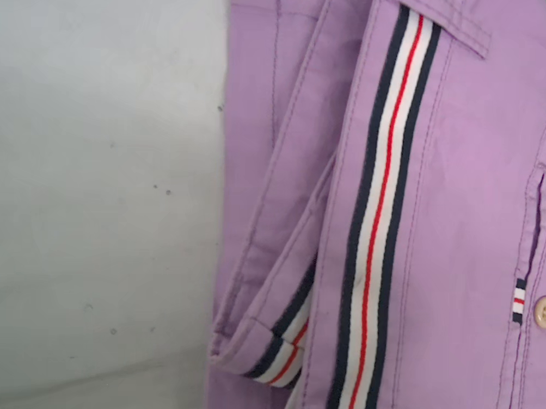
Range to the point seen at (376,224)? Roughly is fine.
14 centimeters
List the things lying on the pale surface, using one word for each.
Garment
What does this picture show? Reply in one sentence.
A folded light purple garment with navy, white and red striped trim lies on a pale surface.
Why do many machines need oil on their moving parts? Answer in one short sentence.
Oil reduces friction and wear between the parts.
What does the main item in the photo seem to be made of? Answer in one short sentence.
It seems to be made of woven fabric, probably cotton or something similar.
